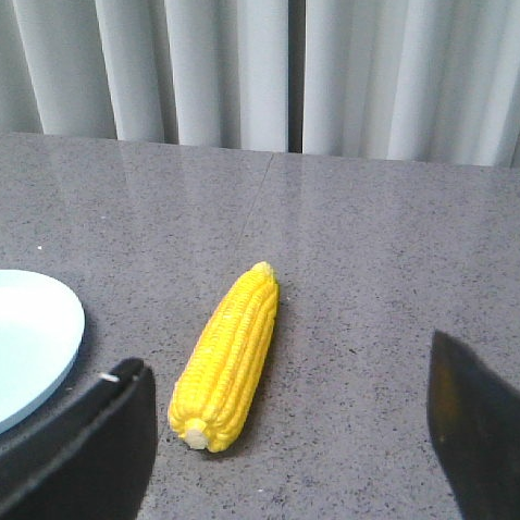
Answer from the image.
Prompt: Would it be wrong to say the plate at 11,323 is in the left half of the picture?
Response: No.

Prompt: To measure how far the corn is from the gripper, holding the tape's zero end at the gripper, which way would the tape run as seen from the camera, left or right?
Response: Left.

